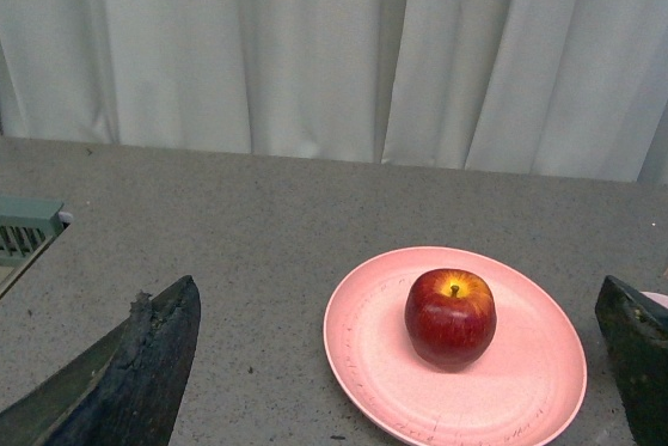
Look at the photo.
Question: Suppose the apple moved straight down the image without any sideways drift. Would it end up in the right half of the frame?
Answer: Yes

Question: If every pixel's x were replaced by width minus x, which side would the apple land on, right or left?
Answer: Left

